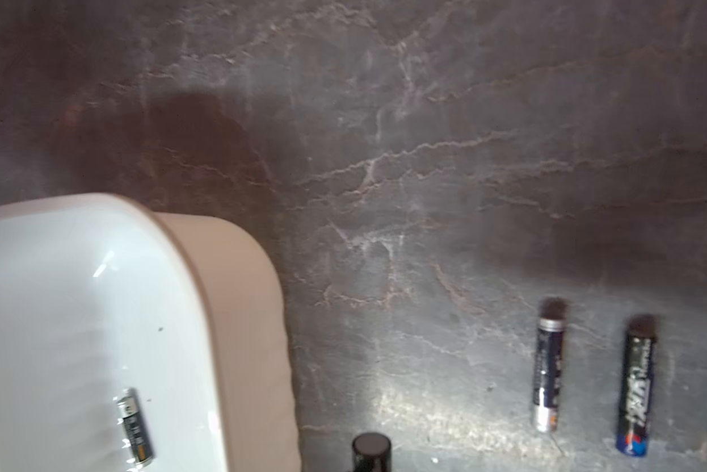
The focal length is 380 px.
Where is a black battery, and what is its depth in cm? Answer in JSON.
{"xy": [635, 400], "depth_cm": 13.5}
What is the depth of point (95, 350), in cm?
23.5
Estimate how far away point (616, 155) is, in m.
0.13
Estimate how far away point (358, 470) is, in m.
0.09
